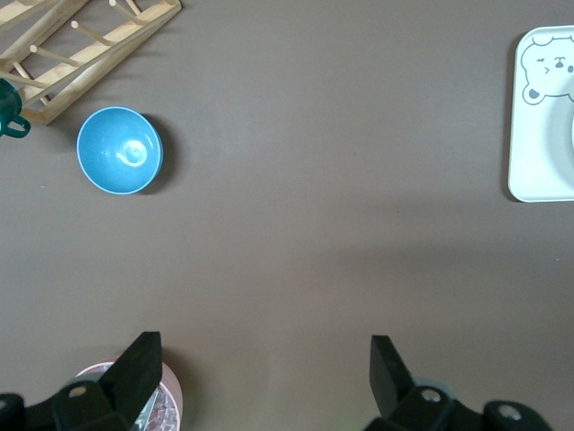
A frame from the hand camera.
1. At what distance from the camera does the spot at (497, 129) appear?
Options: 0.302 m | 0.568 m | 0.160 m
0.568 m
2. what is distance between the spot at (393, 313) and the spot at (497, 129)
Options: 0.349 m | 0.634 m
0.349 m
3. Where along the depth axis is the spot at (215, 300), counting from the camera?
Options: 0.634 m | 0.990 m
0.634 m
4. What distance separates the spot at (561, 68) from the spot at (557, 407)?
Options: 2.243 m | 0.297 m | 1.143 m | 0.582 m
0.582 m
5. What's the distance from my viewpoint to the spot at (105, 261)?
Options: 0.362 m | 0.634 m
0.634 m
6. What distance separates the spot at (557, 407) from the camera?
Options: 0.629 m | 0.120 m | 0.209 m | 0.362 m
0.629 m
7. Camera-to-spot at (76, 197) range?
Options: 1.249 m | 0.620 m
0.620 m
